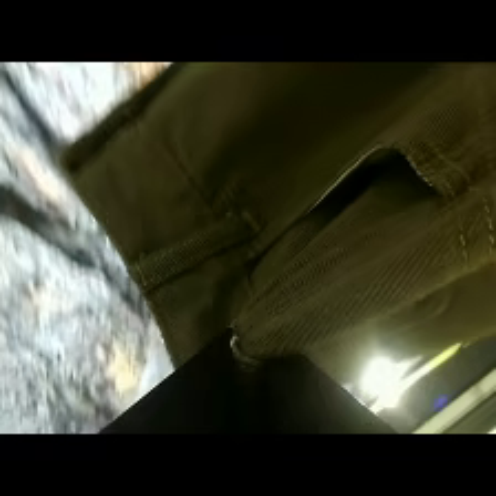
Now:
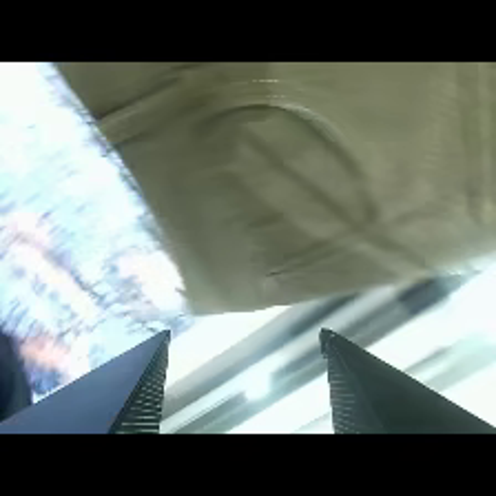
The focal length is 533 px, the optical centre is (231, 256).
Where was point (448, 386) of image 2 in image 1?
out of view
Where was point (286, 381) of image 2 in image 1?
out of view
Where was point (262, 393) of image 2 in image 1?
out of view
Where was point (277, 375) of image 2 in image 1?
out of view
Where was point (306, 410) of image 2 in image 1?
out of view
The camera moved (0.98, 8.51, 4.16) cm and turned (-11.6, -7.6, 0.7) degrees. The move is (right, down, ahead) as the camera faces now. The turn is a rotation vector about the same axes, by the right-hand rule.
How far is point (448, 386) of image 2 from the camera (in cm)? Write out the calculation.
Same point in image 1: out of view, so can't triangulate
Estimated depth ≈ 34.1 cm
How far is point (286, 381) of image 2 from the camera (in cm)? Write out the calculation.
Same point in image 1: out of view, so can't triangulate
Estimated depth ≈ 36.0 cm
